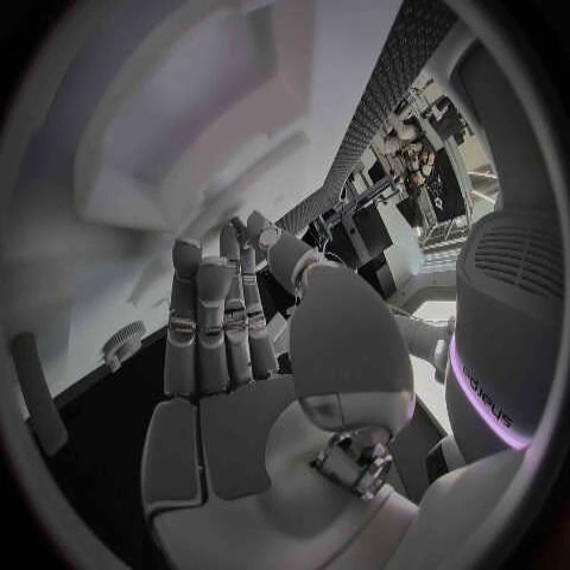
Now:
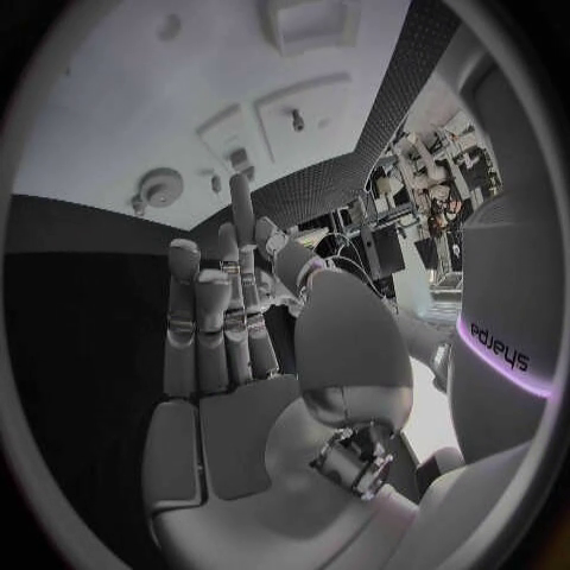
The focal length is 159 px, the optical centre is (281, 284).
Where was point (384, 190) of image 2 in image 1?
[358, 169]
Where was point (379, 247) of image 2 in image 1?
[362, 230]
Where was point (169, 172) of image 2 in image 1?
[126, 328]
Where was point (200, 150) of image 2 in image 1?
[145, 300]
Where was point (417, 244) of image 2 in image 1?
[399, 205]
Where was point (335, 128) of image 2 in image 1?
[296, 187]
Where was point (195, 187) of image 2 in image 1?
[158, 310]
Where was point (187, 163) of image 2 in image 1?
[139, 312]
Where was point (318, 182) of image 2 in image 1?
[289, 221]
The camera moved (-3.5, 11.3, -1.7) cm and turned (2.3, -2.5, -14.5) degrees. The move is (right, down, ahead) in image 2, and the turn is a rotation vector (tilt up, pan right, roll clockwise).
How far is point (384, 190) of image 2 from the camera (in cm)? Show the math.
Same point in image 1: (358, 169)
Lens distortion: too large to triangulate
Estimated depth ≈ 100.8 cm
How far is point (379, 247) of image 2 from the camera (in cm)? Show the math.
Same point in image 1: (362, 230)
Lens distortion: too large to triangulate
Estimated depth ≈ 104.3 cm
